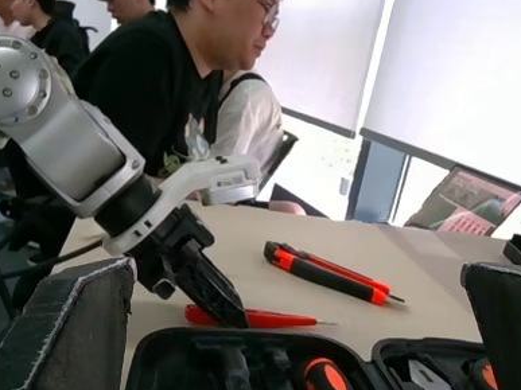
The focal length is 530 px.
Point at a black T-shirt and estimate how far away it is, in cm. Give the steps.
Location: (142, 78)
Endpoints: (108, 36), (207, 149)
Apparent size = sqrt((207 - 108)^2 + (149 - 36)^2) = 150 px
True size ≈ 27.4 cm
Depth = focal length * true size / apparent size = 530 * 27.4 / 150 = 96.8 cm
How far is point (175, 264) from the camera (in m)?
0.36
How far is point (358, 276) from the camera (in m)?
0.52
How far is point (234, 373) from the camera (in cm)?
31.2
